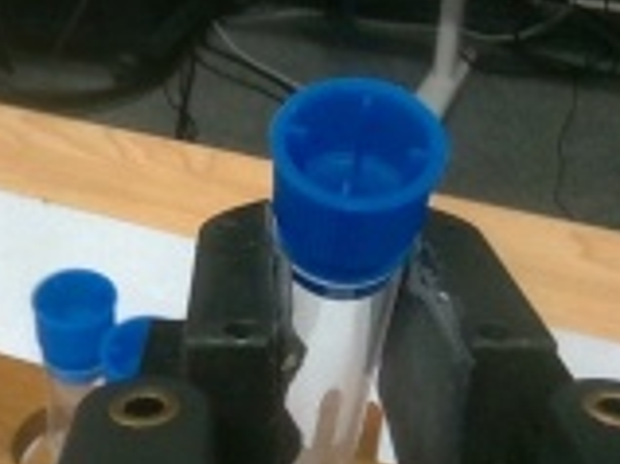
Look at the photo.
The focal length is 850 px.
Input: Estimate, in the real 3D scene, the distance from point column 150, row 442 to point column 618, row 462. (in m)
Output: 0.035 metres
Input: Camera-wise, point column 528, row 37 or point column 150, row 442, which is closer?
Output: point column 150, row 442
Input: If you stretched a string from point column 403, row 5 straight to point column 87, row 352, how long would it be? (in m)
Output: 2.044 metres
